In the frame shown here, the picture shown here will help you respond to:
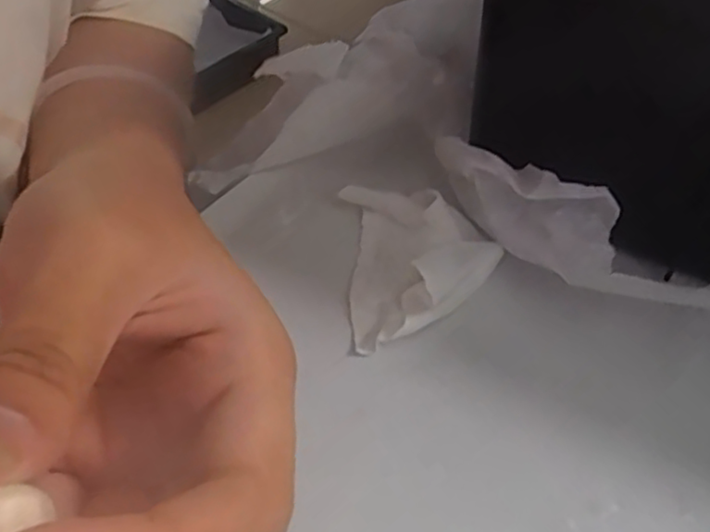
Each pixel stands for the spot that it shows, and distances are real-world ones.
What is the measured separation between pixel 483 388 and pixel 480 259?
0.04 meters

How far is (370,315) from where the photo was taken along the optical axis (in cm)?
20.0

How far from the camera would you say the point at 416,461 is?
0.18 metres

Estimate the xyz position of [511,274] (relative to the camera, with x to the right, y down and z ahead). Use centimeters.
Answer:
(4.7, 0.2, 20.7)

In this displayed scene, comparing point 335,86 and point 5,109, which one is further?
point 335,86

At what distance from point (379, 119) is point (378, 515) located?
0.466 feet

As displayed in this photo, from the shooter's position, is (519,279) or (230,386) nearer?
(230,386)

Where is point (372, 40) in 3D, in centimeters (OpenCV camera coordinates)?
(0.7, -9.0, 28.0)

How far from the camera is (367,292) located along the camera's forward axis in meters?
0.20

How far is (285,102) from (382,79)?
0.165ft

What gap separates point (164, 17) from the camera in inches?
13.39

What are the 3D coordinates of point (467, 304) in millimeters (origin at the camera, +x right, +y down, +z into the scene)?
(33, 11, 202)

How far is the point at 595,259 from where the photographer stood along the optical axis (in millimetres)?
169

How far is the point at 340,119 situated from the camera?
10.03 inches

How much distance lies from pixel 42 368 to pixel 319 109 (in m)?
0.16

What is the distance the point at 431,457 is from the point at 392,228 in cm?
7.3

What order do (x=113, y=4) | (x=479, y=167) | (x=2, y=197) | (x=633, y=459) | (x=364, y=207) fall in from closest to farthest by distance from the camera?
(x=633, y=459) < (x=479, y=167) < (x=364, y=207) < (x=2, y=197) < (x=113, y=4)

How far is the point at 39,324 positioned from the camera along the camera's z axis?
0.404 feet

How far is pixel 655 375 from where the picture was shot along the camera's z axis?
186mm

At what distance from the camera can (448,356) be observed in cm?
19.3

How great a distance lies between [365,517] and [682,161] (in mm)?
129

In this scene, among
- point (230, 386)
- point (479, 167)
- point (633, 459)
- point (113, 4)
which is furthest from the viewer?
point (113, 4)
